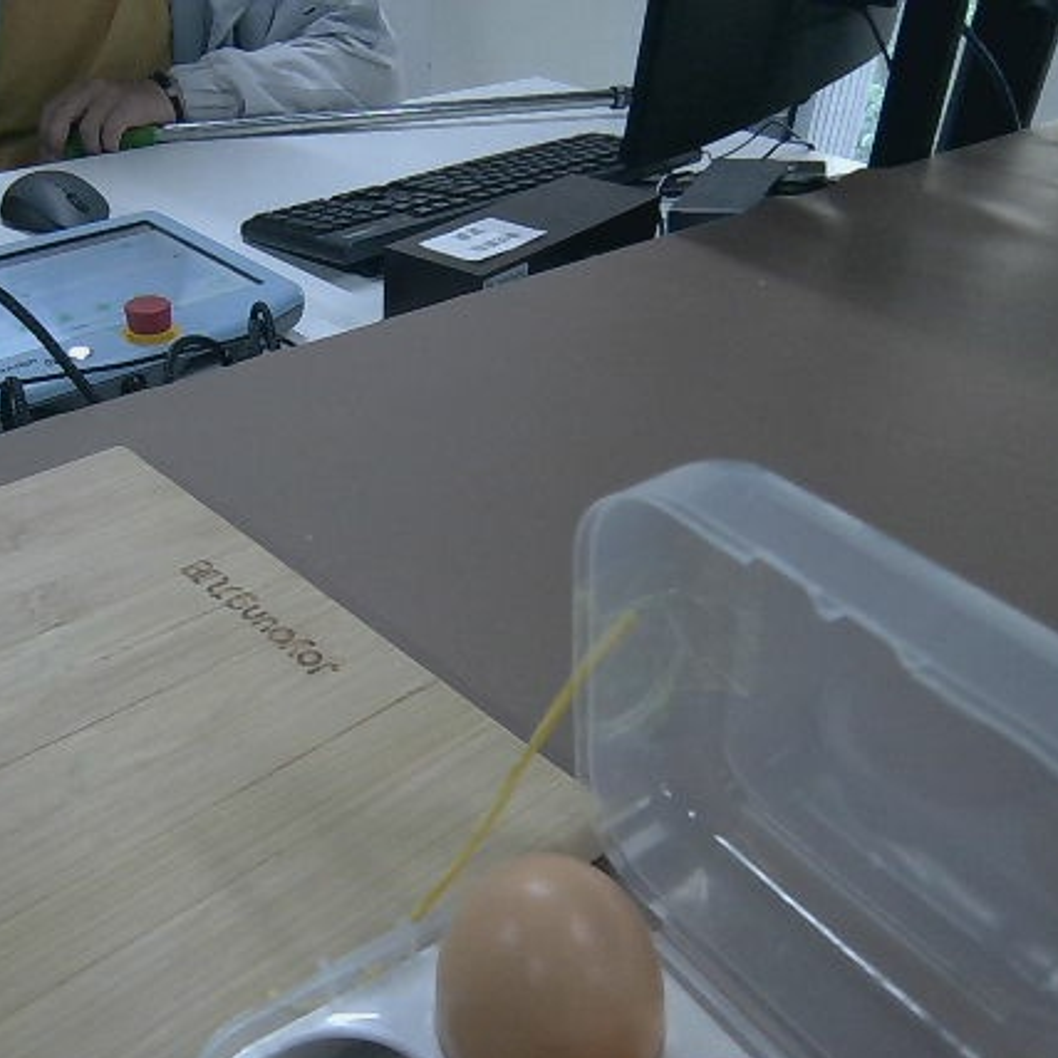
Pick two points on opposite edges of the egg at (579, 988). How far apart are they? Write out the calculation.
Physical size ≈ 4.1 cm
Edge pixels: (437, 988), (660, 988)
Apparent size = 660 - 437 = 223 px
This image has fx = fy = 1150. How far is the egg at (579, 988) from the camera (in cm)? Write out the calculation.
Depth = focal length × physical size / apparent size = 1150 × 4.1 / 223 = 21.1 cm
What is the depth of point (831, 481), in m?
0.447
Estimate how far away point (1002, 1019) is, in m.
0.194
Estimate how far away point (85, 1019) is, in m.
0.238
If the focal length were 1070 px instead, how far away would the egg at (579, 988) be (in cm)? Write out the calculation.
Depth = focal length × physical size / apparent size = 1070 × 4.1 / 223 = 19.7 cm
